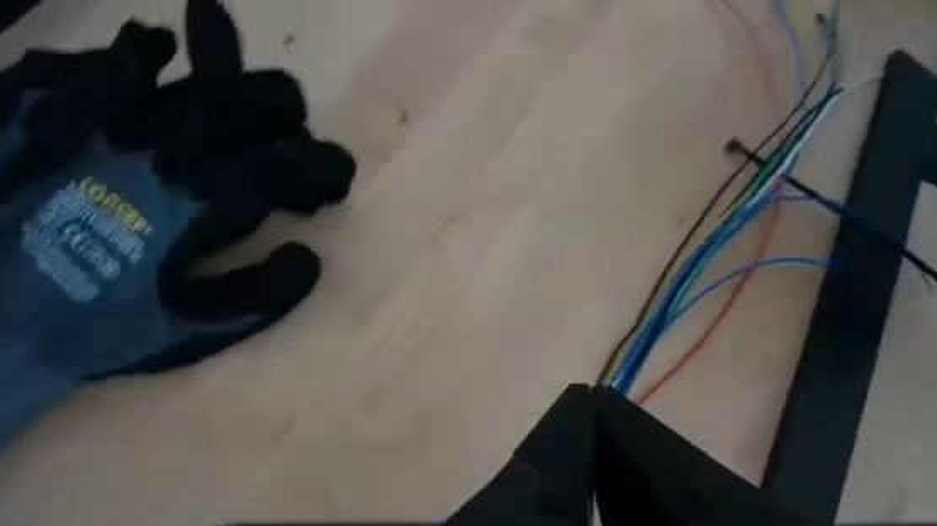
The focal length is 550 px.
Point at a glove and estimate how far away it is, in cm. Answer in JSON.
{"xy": [196, 155], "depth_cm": 22.2}
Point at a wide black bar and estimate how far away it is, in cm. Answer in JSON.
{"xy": [830, 387], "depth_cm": 34.9}
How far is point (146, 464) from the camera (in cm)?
23.5
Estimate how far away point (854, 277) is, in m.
0.37
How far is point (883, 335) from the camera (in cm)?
37.5
